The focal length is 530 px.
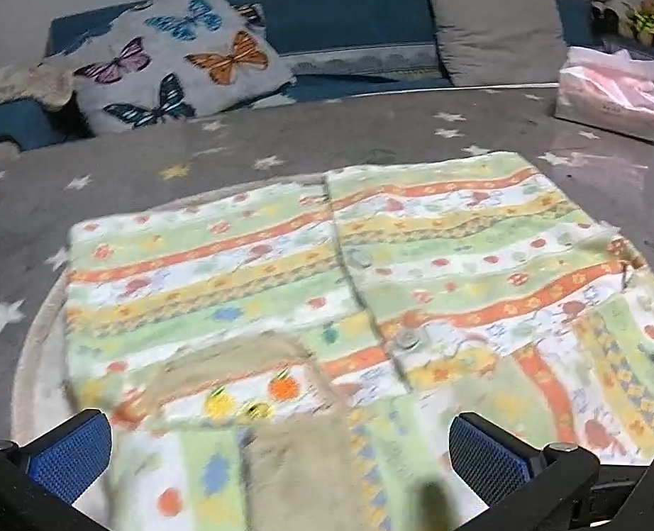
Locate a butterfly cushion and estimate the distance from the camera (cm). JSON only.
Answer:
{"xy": [176, 60], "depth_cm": 137.2}

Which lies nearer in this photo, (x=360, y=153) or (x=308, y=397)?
(x=308, y=397)

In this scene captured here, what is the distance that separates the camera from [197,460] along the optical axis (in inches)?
6.63

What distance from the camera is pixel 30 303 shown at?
0.878 feet

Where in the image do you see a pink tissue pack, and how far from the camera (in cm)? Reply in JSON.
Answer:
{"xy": [611, 101], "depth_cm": 47.9}

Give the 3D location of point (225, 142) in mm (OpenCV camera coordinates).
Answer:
(-91, -113, 461)

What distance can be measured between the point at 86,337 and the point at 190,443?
10.3cm

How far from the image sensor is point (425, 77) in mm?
1914

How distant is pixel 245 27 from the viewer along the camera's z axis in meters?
1.52

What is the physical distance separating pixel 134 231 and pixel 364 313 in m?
0.17

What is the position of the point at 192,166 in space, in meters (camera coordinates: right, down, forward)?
(-0.110, -0.083, 0.420)

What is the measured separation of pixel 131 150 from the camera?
17.91 inches

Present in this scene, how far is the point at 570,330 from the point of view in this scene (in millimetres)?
232

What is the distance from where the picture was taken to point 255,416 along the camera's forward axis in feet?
0.66

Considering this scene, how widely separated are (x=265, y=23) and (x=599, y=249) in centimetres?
168.0

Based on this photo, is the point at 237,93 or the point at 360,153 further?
the point at 237,93

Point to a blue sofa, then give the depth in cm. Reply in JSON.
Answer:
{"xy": [347, 23], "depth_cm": 178.5}

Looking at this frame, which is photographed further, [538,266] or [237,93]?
[237,93]

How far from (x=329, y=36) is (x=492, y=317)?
1759 mm

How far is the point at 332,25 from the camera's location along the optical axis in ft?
5.82
